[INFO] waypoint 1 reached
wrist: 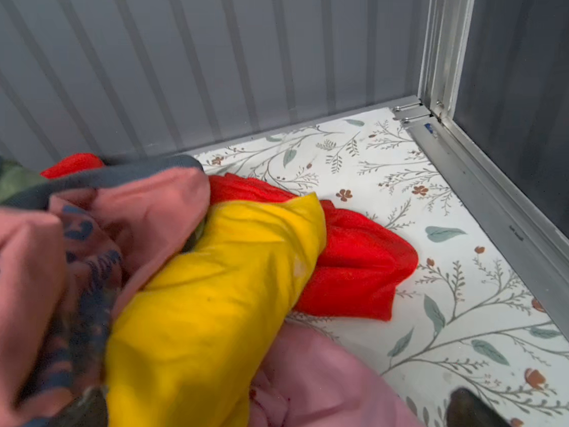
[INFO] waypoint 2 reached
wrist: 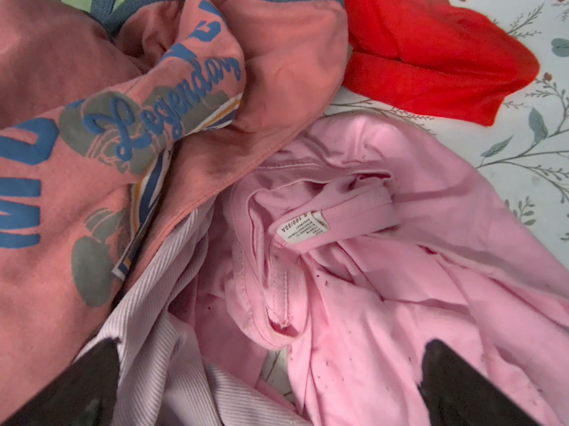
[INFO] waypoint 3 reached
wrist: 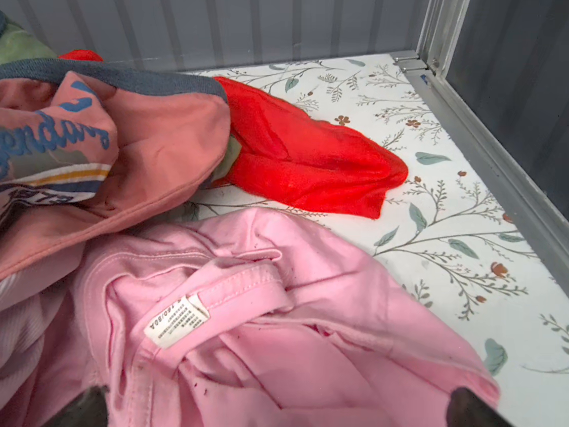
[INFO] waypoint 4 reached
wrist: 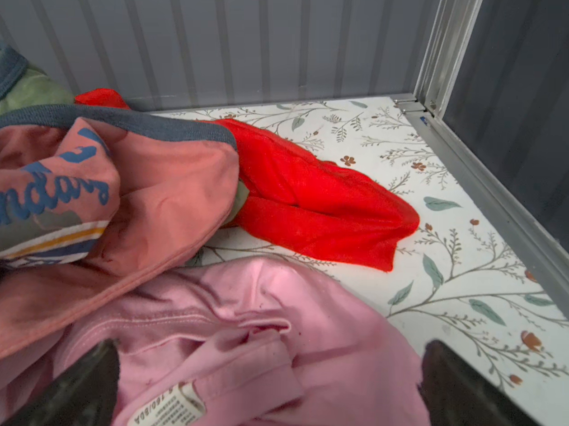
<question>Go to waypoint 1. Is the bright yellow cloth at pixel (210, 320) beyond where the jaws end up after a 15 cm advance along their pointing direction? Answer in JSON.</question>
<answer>{"result": false}</answer>
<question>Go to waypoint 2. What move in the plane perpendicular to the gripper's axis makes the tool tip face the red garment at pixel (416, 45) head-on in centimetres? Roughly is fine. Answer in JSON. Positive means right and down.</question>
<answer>{"right_cm": 12, "down_cm": -7}</answer>
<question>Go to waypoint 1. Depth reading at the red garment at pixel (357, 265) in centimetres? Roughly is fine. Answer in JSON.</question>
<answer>{"result_cm": 27}</answer>
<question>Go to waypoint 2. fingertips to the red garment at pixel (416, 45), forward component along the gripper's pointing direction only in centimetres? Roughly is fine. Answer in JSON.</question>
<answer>{"result_cm": 20}</answer>
